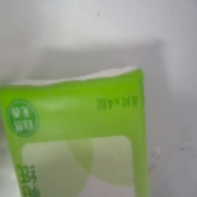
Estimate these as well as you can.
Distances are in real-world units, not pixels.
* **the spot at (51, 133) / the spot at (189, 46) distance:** 7 cm
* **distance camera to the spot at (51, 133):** 6 cm
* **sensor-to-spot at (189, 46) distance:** 8 cm
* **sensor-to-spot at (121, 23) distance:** 8 cm
